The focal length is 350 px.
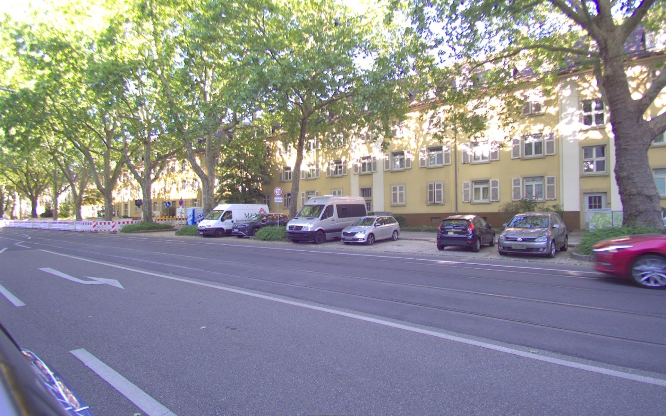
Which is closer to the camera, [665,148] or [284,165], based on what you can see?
[665,148]

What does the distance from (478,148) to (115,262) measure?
80.3 feet

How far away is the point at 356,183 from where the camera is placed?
1290 inches

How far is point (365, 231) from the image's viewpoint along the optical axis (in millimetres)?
17320

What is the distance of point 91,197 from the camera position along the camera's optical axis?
6675 centimetres

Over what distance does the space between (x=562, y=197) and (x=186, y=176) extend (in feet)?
152

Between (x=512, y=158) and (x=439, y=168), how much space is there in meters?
5.28

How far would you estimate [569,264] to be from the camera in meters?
10.7

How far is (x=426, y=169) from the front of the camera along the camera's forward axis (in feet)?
93.9

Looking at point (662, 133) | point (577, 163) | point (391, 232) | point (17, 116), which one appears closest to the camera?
point (662, 133)

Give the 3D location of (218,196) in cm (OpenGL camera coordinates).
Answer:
(-1205, 113, -3815)

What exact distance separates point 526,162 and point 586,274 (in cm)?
1853

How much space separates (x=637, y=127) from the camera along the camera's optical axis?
11.7m

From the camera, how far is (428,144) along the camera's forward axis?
28.5 metres

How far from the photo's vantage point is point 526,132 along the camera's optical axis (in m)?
24.1

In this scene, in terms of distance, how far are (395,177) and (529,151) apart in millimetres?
10281

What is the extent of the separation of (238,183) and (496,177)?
977 inches

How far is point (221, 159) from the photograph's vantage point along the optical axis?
153 feet

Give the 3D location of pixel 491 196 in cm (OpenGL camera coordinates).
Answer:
(1201, 78, -2541)

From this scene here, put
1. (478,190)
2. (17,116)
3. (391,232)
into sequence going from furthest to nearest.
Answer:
(17,116) → (478,190) → (391,232)

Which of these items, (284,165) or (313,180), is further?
(284,165)

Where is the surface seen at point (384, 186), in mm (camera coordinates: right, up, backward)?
(5113, 1759, -31052)
